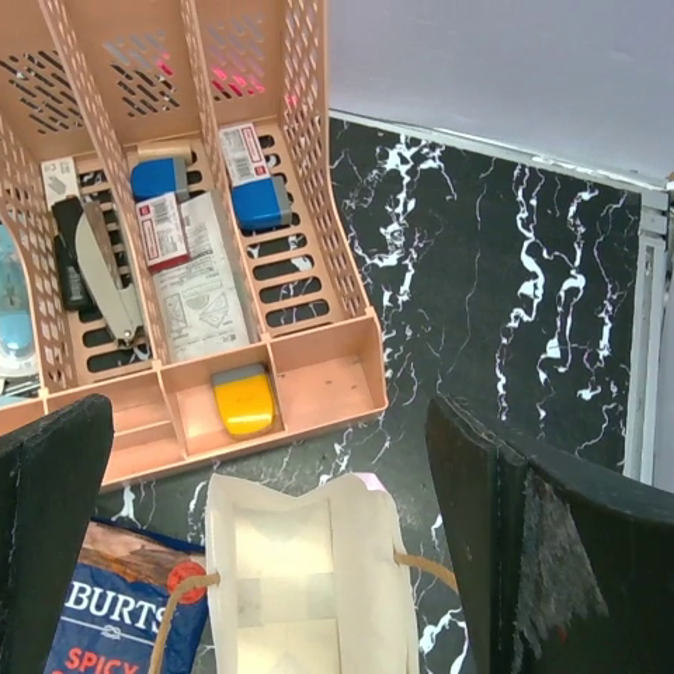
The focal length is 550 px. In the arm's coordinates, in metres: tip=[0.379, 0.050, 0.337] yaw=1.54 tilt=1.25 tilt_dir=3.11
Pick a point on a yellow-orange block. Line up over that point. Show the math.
Yellow-orange block: at (243, 400)
Where the gripper would land: (277, 507)
Error right in the picture: about -0.025 m
Error up in the picture: about 0.075 m
Picture right, in the arm's axes = (cos(yaw), sin(yaw)) = (cos(1.54), sin(1.54)) = (0.031, 1.000)
Picture up, in the arm's axes = (-sin(yaw), cos(yaw)) = (-1.000, 0.031)
Move = error right * picture right + error up * picture up = -0.025 * (0.031, 1.000) + 0.075 * (-1.000, 0.031) = (-0.076, -0.023) m
Goal = tip + move = (0.379, 0.050) + (-0.076, -0.023) = (0.303, 0.027) m
Length of the move = sqrt((-0.076)^2 + (-0.023)^2) = 0.079 m
Already lined up (within 0.02 m)? 0.079 >= 0.02, so no
